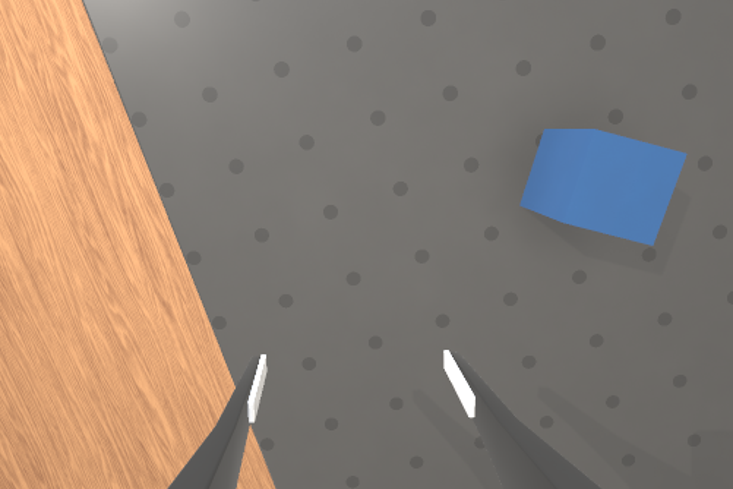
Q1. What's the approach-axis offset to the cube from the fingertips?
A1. 68 mm

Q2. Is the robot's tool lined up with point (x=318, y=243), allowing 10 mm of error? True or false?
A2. False

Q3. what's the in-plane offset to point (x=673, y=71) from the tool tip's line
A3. Right by 210 mm and up by 130 mm

